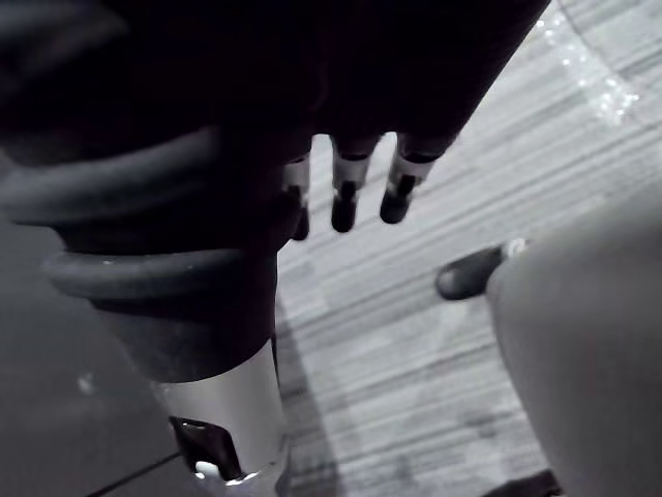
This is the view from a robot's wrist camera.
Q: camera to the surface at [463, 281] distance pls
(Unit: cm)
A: 51.4 centimetres
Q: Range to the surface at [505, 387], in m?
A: 0.478 metres
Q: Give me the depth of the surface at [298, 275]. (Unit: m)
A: 0.616 metres
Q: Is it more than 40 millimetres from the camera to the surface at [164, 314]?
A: yes
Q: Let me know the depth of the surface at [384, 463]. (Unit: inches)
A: 20.4 inches
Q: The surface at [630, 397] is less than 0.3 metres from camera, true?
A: yes
